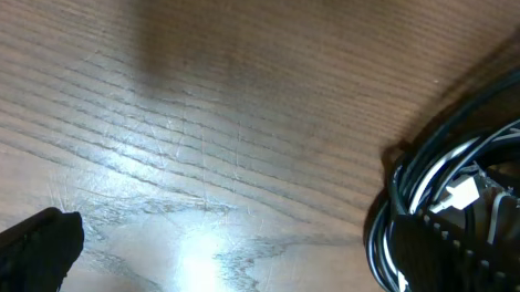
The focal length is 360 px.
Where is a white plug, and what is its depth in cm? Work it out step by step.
Pixel: (464, 191)
Edge pixels: (434, 212), (475, 183)
Apparent span = √((475 - 434)² + (212 - 183)²) = 50 px
True span ≈ 2.6 cm
Distance from the camera = focal length · true span / apparent span = 360 · 2.6 / 50 = 18.7 cm
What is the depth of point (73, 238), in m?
0.093
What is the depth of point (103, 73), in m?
0.178
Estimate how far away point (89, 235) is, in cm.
19.5
